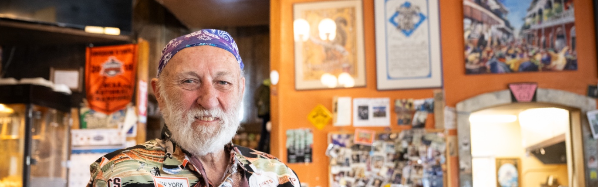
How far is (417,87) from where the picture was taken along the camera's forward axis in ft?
18.4

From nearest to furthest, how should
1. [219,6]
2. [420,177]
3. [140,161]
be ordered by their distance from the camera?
[140,161]
[420,177]
[219,6]

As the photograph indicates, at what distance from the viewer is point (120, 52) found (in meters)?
7.67

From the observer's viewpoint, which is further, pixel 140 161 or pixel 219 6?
pixel 219 6

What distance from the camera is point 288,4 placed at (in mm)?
5894

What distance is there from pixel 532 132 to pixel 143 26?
5021 millimetres

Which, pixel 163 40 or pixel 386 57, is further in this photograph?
pixel 163 40

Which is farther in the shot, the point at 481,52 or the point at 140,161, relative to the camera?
the point at 481,52

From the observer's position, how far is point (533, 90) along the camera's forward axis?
18.0ft

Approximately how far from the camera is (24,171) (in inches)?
273

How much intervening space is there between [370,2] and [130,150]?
4402mm

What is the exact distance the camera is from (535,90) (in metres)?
5.49

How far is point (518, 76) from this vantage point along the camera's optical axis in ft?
18.2

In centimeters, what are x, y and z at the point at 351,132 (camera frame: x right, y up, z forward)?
(48, -35, 564)

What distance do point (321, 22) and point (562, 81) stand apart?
2200 mm

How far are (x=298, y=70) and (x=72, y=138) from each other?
11.6 ft

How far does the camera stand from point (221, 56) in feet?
5.90

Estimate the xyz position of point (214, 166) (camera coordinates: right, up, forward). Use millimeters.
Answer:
(-254, -219, 1843)

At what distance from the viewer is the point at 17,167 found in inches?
276

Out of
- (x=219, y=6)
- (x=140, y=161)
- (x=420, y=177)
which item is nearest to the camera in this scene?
(x=140, y=161)

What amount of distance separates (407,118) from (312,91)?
0.90m

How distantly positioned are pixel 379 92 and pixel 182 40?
4017 millimetres

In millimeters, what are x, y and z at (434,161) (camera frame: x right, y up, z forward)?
(1197, -599, 5523)
